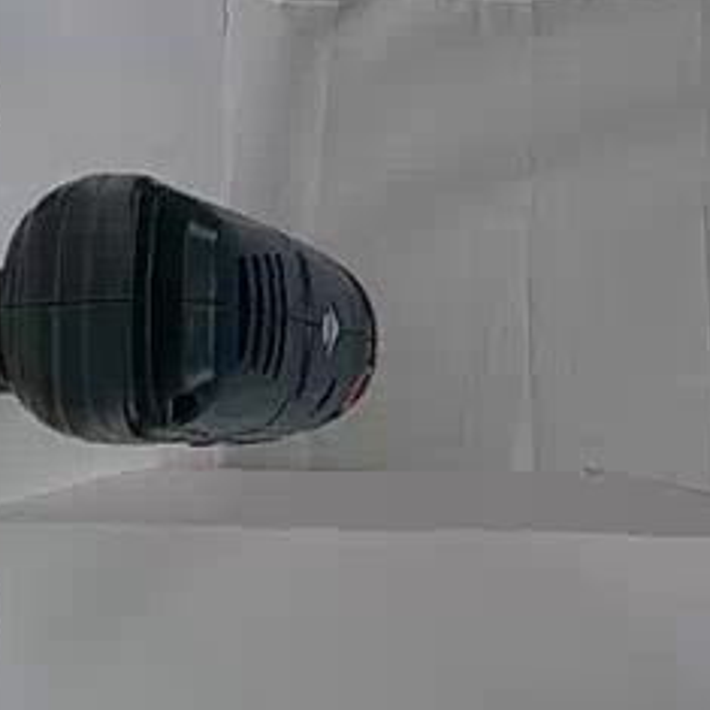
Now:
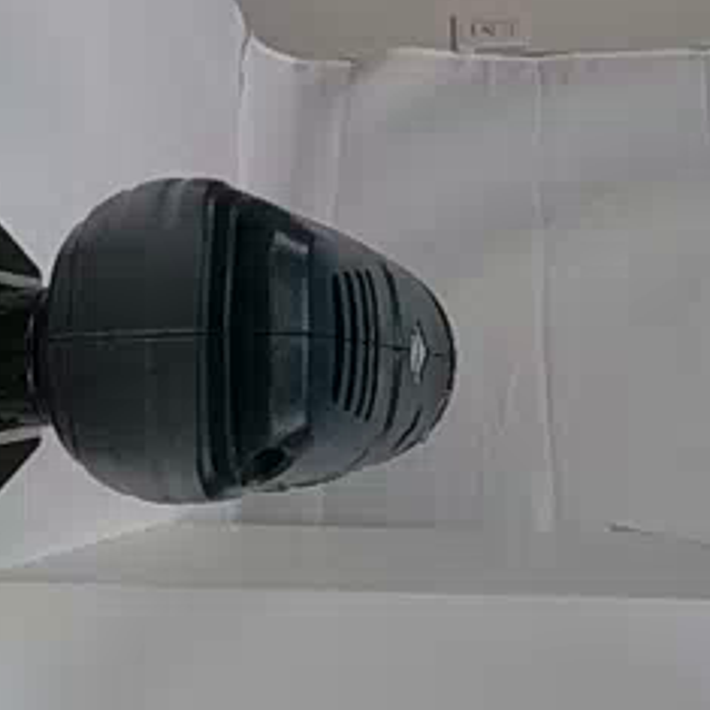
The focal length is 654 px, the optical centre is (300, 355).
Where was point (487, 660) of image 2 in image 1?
[441, 590]
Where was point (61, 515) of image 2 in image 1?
[45, 458]
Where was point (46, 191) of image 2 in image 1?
[19, 140]
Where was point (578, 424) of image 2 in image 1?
[559, 371]
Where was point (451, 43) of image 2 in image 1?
out of view
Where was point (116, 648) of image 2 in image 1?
[94, 580]
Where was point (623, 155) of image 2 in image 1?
[614, 100]
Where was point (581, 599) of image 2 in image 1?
[530, 534]
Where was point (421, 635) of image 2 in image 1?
[380, 568]
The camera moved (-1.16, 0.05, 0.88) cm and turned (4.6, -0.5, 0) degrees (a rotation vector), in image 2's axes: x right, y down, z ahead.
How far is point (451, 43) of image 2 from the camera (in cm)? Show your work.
Match in image 1: out of view, so can't triangulate
Estimated depth: about 102.9 cm
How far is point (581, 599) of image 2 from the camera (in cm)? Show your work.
Match in image 1: (530, 534)
Lens distortion: small
Corrected for the turn = (530, 534) rotated by (-4.6, 0.5, 0) degrees = (542, 593)
Disparity in x = 542 - 581 = -39 px
Pixels from centre = 542 - 300 = 242 px
Depth = (focal length * move right - pixels from centre * move ahead) / disparity = (654 * (-1.16) - 242 * 0.88) / (-39) = (-758.64 - 212.96) / (-39) = -971.6 / (-39) = 24.9 cm
